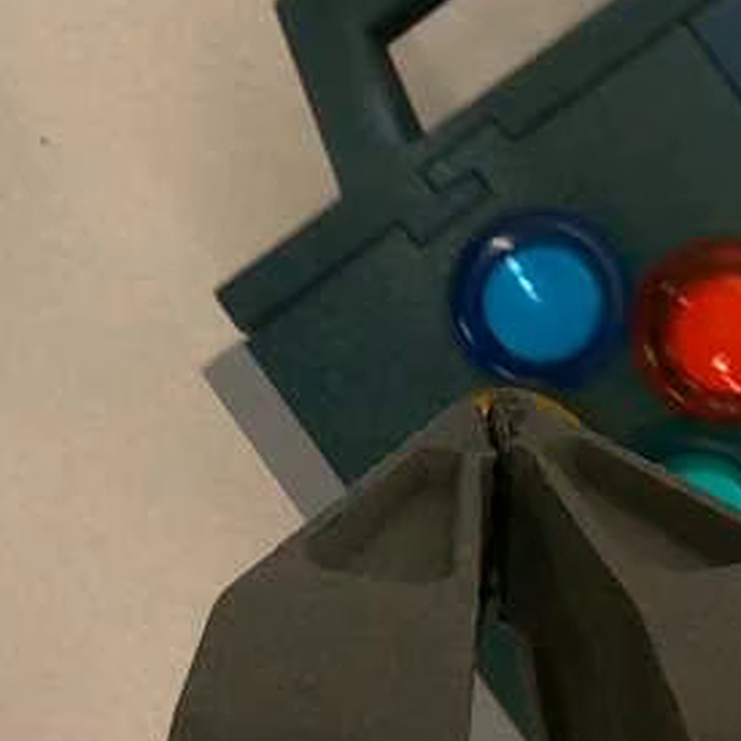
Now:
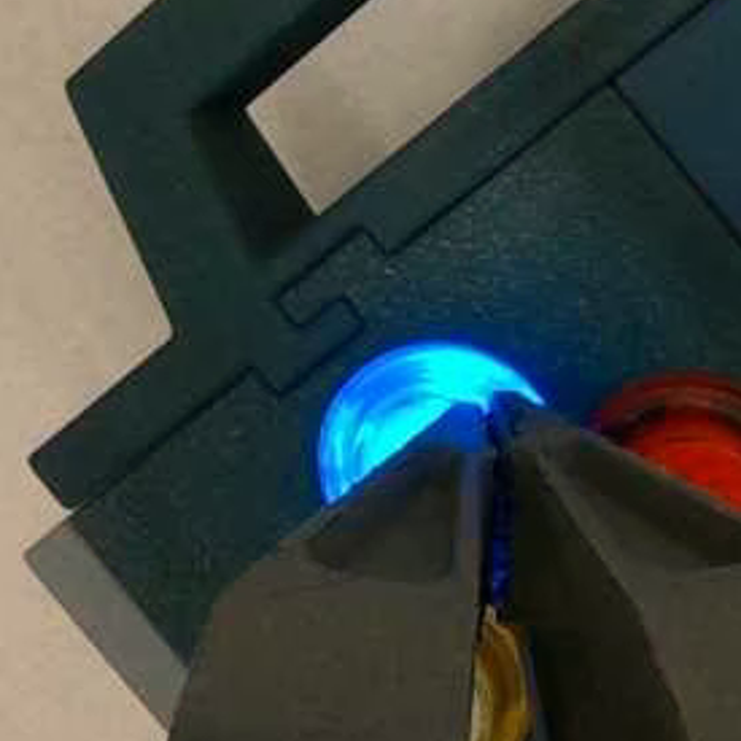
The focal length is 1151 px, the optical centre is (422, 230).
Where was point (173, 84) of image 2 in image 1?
[356, 5]
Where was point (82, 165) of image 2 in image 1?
[212, 119]
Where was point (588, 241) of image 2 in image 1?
[661, 135]
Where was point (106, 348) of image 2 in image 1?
[218, 275]
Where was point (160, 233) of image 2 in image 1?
[336, 117]
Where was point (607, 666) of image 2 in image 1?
on the gripper
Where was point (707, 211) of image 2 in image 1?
out of view
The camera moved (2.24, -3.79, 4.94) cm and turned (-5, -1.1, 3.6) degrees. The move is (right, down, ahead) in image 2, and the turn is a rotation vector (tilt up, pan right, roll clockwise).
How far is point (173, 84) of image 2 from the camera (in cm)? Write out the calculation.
Same point in image 1: (356, 5)
Lens distortion: small
Without the rotation = (356, 5) rotated by (5, 1.1, -3.6) degrees = (360, -97)
Disparity in x = 360 - 173 = 187 px
Pixels from centre = 360 - 422 = -62 px
Depth = (focal length × move right - pixels from centre × move ahead) / disparity = (1151 × 2.24 - (-62) × 4.94) / 187 = (2578.24 - (-306.28)) / 187 = 2884.52 / 187 = 15.4 cm
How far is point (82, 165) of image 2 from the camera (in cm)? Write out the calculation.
Same point in image 1: (212, 119)
Lens distortion: small
Without the rotation = (212, 119) rotated by (5, 1.1, -3.6) degrees = (223, 30)
Disparity in x = 223 - 82 = 141 px
Pixels from centre = 223 - 422 = -199 px
Depth = (focal length × move right - pixels from centre × move ahead) / disparity = (1151 × 2.24 - (-199) × 4.94) / 141 = (2578.24 - (-983.06)) / 141 = 3561.3 / 141 = 25.3 cm
